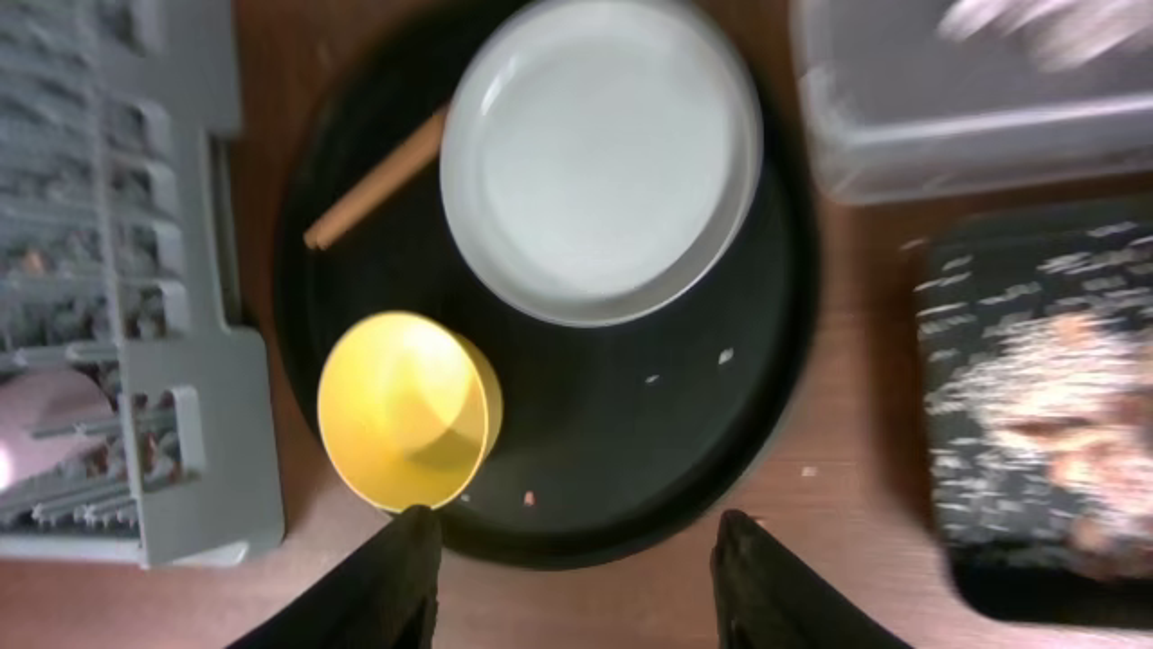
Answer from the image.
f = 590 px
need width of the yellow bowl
11.6 cm.
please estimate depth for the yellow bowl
40.1 cm.
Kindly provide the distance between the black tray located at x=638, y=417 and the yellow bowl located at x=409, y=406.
15.8 cm.
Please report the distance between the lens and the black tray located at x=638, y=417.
35.4 cm.
